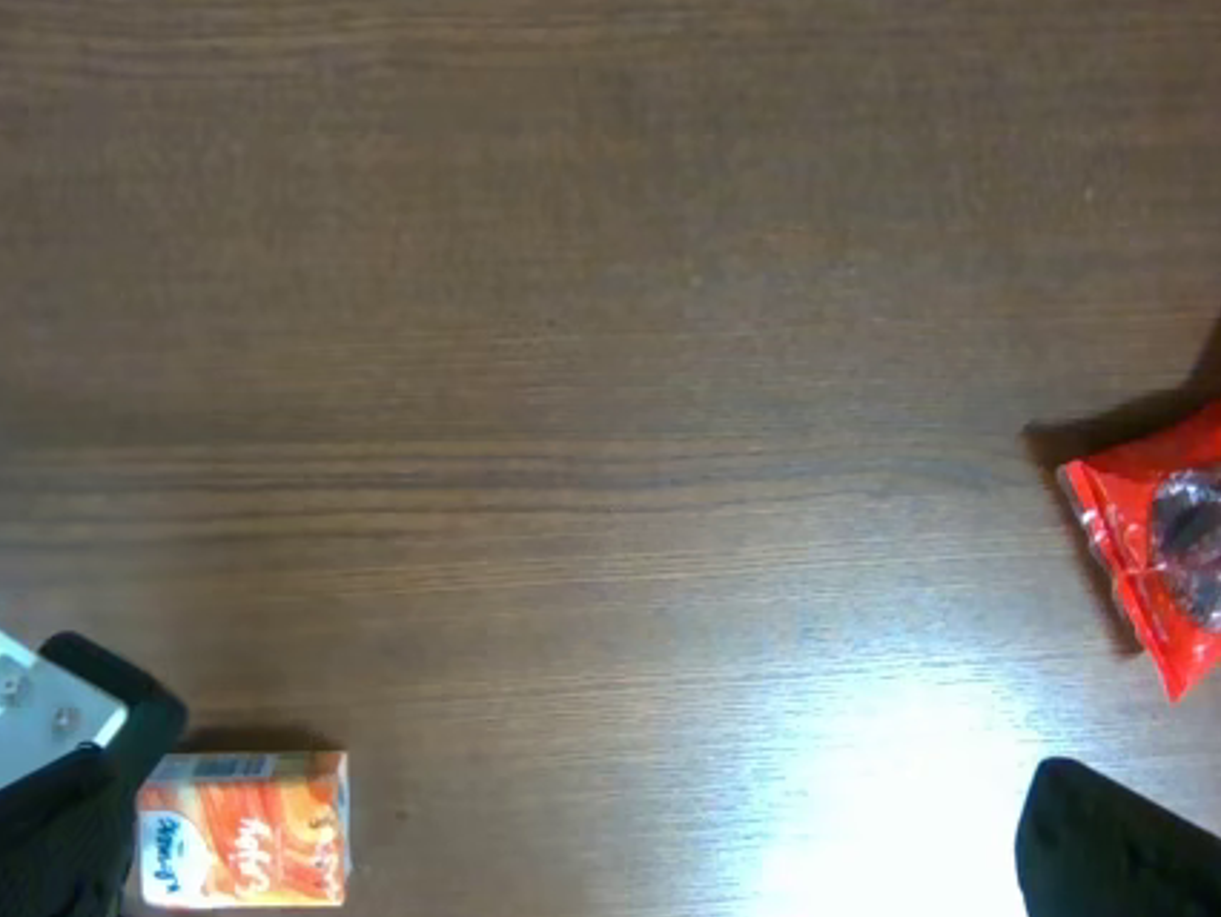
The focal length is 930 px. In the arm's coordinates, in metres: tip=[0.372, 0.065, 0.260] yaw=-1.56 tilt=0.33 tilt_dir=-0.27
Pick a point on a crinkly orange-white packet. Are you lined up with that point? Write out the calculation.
Crinkly orange-white packet: at (245, 812)
Spot straight below the gripper: (508, 481)
Error right in the image ≈ -0.096 m
Error up in the image ≈ -0.119 m
Image right, in the arm's axes = (cos(yaw), sin(yaw)) = (cos(-1.56), sin(-1.56)) = (0.011, -1.000)
Image up, in the arm's axes = (-sin(yaw), cos(yaw)) = (1.000, 0.011)
Move = error right · image right + error up · image up = -0.096 · (0.011, -1.000) + (-0.119) · (1.000, 0.011) = (-0.120, 0.095) m
Target = tip + move = (0.372, 0.065) + (-0.120, 0.095) = (0.252, 0.160) m
Length of the move = √((-0.120)² + 0.095²) = 0.153 m
Lined up (within 0.02 m)? 0.153 ≥ 0.02, so no
